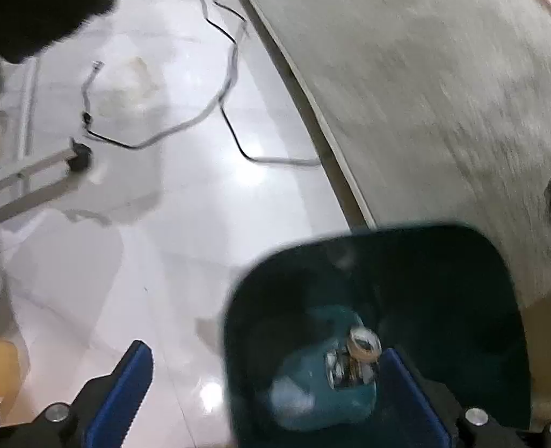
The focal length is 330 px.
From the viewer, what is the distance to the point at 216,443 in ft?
1.253

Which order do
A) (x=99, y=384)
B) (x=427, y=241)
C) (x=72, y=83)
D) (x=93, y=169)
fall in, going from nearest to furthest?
(x=99, y=384) → (x=427, y=241) → (x=93, y=169) → (x=72, y=83)

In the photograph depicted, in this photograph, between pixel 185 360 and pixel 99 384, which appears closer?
pixel 99 384

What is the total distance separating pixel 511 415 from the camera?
186mm

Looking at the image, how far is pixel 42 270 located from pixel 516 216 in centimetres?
60.4

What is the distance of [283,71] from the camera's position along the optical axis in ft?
2.074

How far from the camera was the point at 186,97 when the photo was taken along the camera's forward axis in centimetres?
58.3

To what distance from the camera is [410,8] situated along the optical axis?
0.241 m

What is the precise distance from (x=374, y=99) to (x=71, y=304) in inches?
19.49

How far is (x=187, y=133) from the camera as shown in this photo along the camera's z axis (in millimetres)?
553

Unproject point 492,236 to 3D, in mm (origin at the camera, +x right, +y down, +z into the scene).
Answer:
(170, 5, 219)

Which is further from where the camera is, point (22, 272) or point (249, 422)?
point (22, 272)

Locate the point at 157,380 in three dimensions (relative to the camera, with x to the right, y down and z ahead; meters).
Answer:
(-0.166, 0.217, 0.405)

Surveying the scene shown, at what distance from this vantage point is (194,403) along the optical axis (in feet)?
1.310

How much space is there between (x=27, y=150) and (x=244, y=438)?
2.118 feet

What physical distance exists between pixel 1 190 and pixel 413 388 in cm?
69.3

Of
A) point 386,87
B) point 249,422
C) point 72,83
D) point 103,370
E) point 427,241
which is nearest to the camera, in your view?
point 249,422

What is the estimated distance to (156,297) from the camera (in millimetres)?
445

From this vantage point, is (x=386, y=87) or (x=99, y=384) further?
(x=386, y=87)

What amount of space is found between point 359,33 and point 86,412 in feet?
1.293

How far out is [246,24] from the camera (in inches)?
27.04

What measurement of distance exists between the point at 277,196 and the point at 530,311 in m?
0.401

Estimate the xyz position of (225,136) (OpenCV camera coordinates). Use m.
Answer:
(-0.085, -0.152, 0.557)
